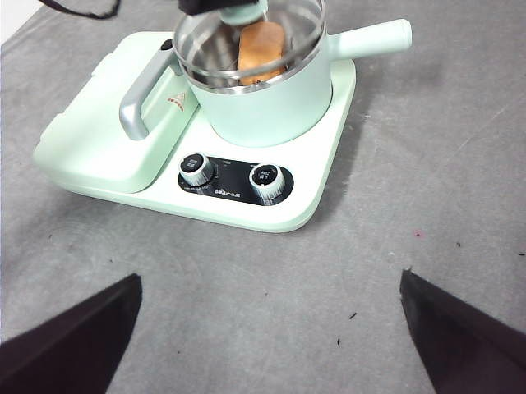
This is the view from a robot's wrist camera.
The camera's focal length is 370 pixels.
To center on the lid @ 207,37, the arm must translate left.
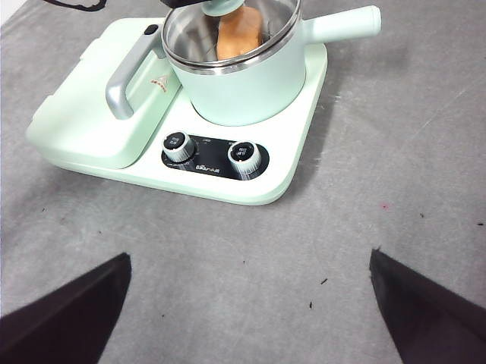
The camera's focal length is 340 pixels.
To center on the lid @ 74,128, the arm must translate left.
